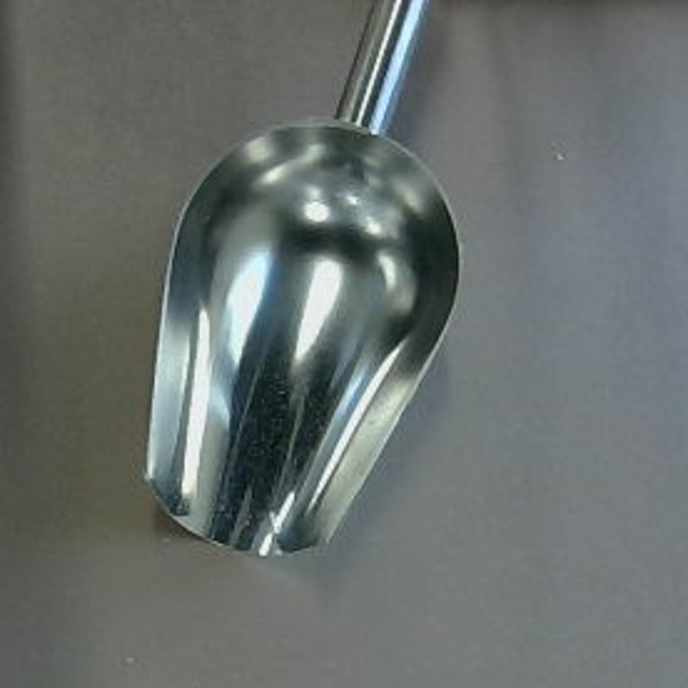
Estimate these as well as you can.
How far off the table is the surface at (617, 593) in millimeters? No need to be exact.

0 mm

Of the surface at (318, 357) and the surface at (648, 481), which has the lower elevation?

The surface at (648, 481)

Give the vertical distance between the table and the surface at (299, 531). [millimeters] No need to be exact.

16 mm

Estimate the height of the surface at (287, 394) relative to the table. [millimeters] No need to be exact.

25 mm

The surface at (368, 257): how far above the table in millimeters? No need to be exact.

35 mm

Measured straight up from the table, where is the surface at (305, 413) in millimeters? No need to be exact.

25 mm

